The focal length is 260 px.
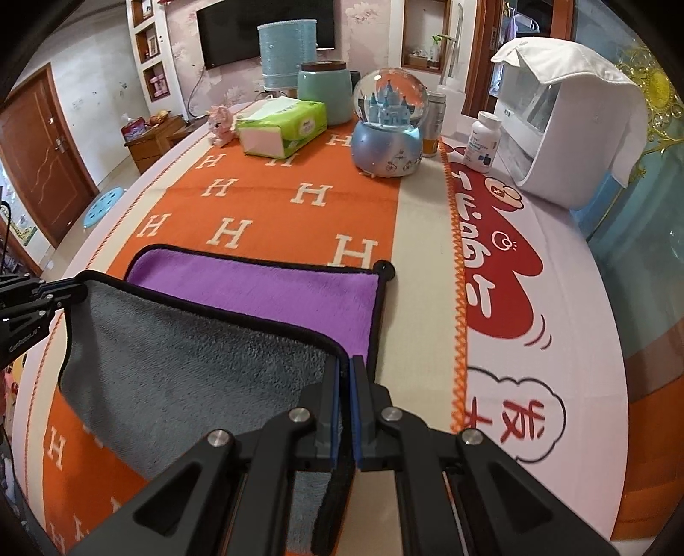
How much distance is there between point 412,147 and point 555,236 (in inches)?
9.72

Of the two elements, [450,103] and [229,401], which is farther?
[450,103]

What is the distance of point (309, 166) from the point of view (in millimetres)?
355

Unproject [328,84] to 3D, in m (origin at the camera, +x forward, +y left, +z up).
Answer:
(0.364, 0.028, 0.383)

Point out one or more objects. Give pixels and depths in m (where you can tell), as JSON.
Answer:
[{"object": "white appliance", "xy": [564, 125]}, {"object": "towel", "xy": [192, 350], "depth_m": 0.178}, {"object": "pill bottle", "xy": [483, 141], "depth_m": 0.316}, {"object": "teal jar", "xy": [325, 92], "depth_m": 0.377}]

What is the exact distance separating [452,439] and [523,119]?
1.485 ft

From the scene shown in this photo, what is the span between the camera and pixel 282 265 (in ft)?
0.789

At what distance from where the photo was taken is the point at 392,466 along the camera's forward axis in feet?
0.214

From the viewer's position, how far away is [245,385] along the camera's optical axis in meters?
0.164

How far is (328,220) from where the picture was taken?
0.286 metres

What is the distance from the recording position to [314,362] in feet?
0.503

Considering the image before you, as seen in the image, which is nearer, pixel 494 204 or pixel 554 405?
pixel 554 405

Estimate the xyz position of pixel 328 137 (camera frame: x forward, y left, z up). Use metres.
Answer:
(0.415, 0.027, 0.286)

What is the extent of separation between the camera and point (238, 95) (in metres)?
1.599

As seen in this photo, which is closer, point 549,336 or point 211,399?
point 211,399

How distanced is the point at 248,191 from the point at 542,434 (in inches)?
17.18

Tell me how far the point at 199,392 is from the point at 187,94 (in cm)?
268.3

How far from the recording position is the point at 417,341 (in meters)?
0.207
